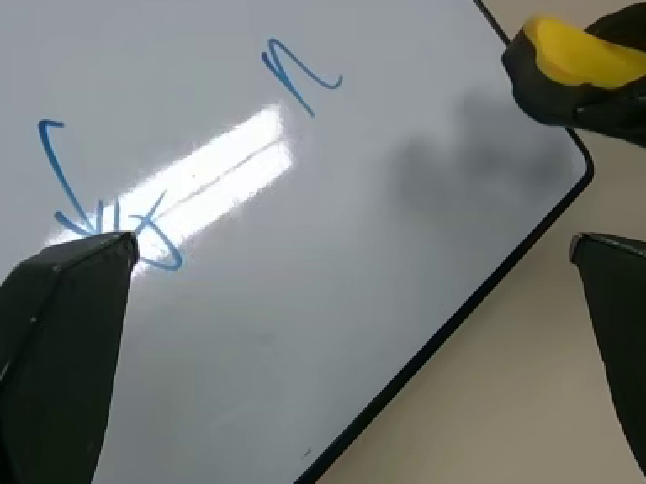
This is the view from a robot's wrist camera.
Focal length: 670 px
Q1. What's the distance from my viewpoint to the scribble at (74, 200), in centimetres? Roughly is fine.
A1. 19

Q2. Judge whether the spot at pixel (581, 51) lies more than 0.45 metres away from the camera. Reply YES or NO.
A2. NO

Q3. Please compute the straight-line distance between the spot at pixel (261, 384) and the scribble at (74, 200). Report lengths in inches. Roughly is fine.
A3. 3

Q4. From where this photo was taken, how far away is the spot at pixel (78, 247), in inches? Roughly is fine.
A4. 4

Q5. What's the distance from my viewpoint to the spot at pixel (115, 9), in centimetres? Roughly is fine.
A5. 22

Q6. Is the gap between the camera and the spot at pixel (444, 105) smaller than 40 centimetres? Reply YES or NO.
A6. YES

